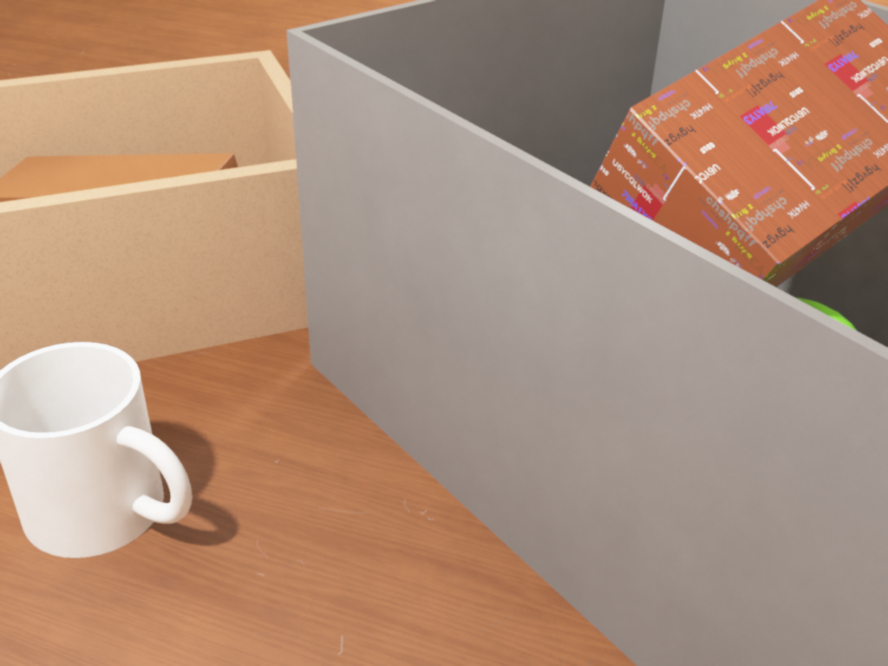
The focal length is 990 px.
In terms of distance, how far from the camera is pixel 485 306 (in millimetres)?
460

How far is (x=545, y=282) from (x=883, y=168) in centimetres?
17.5

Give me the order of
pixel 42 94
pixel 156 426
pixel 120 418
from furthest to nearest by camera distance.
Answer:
pixel 42 94
pixel 156 426
pixel 120 418

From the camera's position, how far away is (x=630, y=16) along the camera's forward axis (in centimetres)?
67.0

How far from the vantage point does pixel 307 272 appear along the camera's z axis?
60.1 centimetres

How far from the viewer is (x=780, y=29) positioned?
1.612ft

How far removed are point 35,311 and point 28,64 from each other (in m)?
0.56

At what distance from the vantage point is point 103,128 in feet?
2.43

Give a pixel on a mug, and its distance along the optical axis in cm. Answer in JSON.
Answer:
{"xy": [91, 463], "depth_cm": 47.9}

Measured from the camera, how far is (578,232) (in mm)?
389

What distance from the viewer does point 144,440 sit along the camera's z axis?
477 mm

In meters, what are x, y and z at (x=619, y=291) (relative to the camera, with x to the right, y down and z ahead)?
(0.068, -0.016, 0.383)

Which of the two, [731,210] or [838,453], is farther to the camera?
[731,210]

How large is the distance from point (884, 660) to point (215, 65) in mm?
604

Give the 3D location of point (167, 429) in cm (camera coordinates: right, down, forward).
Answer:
(-16.5, 5.8, 59.2)

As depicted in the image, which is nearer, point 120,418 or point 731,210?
point 731,210

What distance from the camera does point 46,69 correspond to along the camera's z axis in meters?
1.04

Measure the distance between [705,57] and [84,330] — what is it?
44.6 centimetres
